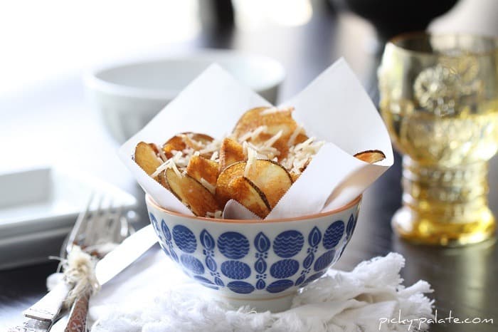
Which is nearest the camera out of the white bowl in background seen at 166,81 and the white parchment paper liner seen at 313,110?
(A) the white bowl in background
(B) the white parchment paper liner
B

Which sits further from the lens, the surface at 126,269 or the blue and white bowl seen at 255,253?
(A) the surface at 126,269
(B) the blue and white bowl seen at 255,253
A

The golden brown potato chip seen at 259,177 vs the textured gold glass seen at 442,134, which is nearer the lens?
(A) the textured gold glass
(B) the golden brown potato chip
B

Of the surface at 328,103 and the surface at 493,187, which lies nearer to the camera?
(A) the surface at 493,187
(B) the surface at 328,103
B

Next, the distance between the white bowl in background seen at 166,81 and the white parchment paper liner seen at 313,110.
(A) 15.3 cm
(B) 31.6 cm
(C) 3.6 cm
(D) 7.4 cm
B

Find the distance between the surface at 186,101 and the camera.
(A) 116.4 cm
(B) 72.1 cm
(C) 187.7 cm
B

